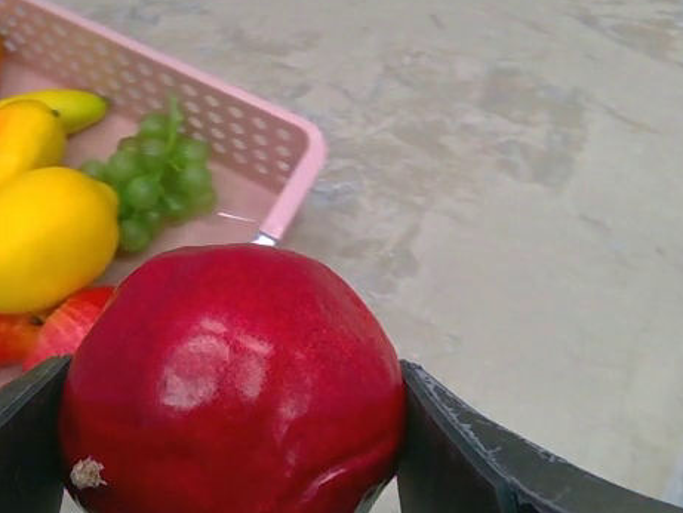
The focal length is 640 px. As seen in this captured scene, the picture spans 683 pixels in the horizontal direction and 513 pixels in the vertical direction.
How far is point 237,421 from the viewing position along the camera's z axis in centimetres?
10.5

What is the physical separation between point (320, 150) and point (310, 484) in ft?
0.760

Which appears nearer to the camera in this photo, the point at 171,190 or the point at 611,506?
the point at 611,506

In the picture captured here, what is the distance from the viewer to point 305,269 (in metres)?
0.128

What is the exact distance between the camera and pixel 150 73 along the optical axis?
13.75 inches

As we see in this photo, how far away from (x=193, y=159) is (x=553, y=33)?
0.885 feet

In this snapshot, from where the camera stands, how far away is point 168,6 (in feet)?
1.483

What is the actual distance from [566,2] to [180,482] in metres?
0.466

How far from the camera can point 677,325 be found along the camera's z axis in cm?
39.0

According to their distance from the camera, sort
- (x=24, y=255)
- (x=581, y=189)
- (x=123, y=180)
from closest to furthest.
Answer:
(x=24, y=255) < (x=123, y=180) < (x=581, y=189)

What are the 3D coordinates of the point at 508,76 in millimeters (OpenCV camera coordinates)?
(111, -121, 446)

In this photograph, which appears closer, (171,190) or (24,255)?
(24,255)

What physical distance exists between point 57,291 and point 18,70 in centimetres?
20.3

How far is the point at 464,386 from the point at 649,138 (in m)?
0.208

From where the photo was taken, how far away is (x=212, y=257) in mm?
125

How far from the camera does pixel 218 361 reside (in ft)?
0.351

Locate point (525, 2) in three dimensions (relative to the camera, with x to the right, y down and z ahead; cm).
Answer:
(12.8, -18.0, 46.9)

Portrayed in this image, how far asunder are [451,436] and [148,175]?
295 millimetres

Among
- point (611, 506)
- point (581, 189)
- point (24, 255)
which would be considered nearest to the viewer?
point (611, 506)

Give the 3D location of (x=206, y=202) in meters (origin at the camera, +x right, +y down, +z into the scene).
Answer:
(-0.081, -0.032, 0.374)

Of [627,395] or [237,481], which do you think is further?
[627,395]

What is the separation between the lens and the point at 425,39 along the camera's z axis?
45.3 cm

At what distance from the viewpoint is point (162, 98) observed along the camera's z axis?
367 mm
